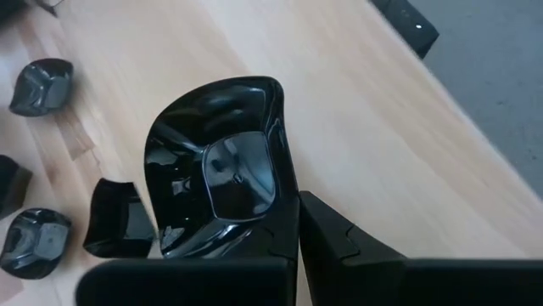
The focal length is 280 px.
The real-world distance between pixel x=129, y=201 and pixel x=260, y=53 is approximately 10.3 inches.
The camera sees pixel x=389, y=53 at a depth of 6.5 inches.
Along the camera's viewing axis, pixel x=125, y=117 is 7.7 inches out.
Going straight from pixel x=253, y=14 to pixel x=510, y=223 covers 7.6 inches.
